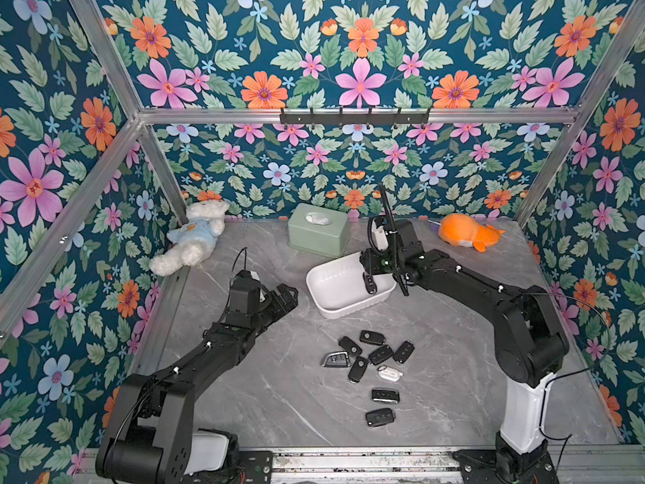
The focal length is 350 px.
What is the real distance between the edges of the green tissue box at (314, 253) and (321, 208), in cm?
14.6
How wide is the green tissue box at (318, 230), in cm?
19.7
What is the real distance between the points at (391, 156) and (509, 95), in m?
0.34
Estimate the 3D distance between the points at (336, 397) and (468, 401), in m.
0.32
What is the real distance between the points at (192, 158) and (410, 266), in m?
0.76
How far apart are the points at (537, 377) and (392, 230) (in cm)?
36.9
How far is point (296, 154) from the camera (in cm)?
106.3
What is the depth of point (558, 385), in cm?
86.6
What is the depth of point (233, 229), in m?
1.21
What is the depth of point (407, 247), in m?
0.75
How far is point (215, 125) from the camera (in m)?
0.99
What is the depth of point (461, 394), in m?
0.86
